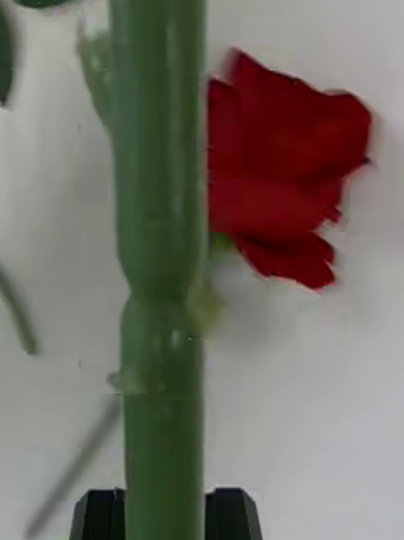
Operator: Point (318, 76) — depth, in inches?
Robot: Its depth is about 10.8 in.
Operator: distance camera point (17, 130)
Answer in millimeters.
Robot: Looks like 334 mm.
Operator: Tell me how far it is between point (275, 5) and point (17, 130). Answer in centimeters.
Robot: roughly 14.8 cm
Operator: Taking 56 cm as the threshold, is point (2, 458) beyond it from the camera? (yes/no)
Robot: No.
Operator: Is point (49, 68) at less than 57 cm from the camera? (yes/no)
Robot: Yes.
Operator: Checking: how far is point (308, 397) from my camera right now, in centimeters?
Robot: 31.8 cm.
